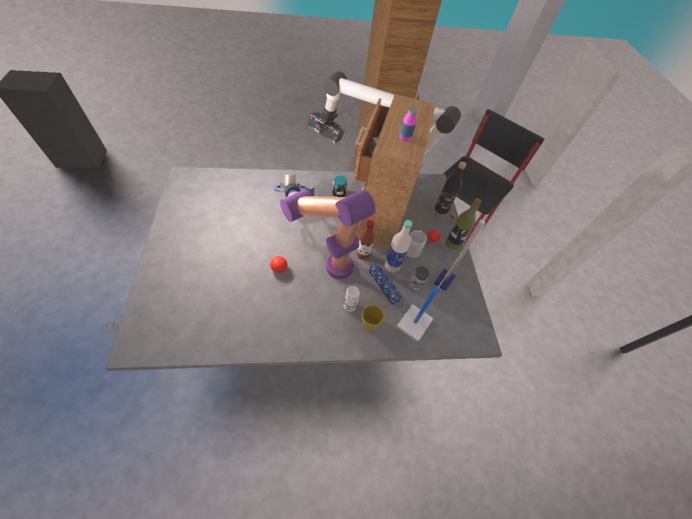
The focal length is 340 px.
further back: the bottle at [408, 124] or the mug at [414, 246]:
The mug.
distance from camera to the point at [304, 455]:
1.84m.
the bottle at [408, 124] to the box at [385, 284] dist:
0.63m.
distance from camera to the box at [385, 284]:
1.46m.
the point at [353, 289] z distance from camera:
1.33m.
the point at [360, 196] vs the point at [457, 333] farther:
The point at [457, 333].
